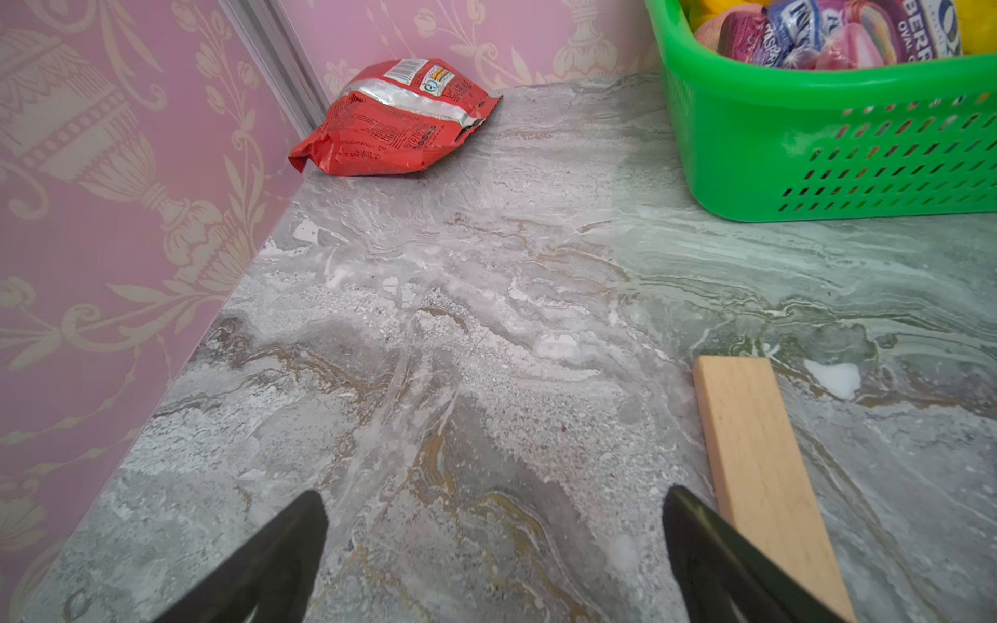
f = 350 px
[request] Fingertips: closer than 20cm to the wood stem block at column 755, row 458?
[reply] Yes
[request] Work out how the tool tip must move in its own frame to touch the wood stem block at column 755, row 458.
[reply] Right: 10.2cm, down: 2.4cm, forward: 3.4cm
